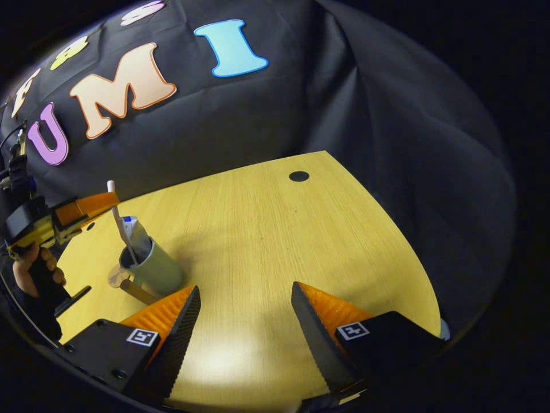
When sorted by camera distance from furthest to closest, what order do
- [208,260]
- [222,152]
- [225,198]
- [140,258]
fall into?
[222,152] → [225,198] → [208,260] → [140,258]

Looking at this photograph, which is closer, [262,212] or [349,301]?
[349,301]

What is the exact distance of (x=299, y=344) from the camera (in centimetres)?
17.0

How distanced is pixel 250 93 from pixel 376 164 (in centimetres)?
51.7

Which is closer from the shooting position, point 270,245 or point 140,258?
point 140,258

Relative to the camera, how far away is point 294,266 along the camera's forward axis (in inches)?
10.77

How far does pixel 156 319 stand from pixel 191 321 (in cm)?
3.0

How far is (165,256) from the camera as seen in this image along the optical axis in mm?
238

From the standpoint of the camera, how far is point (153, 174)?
539mm

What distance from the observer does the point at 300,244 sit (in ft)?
1.010

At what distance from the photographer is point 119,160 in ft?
1.520

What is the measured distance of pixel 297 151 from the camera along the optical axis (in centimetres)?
60.1

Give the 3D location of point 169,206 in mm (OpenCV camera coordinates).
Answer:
(-304, -1, 471)

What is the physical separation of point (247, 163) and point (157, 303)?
1.812 ft

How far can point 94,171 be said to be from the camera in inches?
17.55

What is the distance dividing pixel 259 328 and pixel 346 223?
24.9 centimetres

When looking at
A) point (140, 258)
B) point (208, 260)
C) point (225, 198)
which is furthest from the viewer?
point (225, 198)

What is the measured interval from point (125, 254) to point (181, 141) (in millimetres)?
431

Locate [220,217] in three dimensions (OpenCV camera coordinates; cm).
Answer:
(-12.2, 2.7, 39.8)

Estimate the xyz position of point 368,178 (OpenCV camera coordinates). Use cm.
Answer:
(38.2, -12.9, 66.6)

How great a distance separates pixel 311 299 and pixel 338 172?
41.9cm

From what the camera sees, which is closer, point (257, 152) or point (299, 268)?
point (299, 268)

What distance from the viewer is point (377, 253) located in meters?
0.262
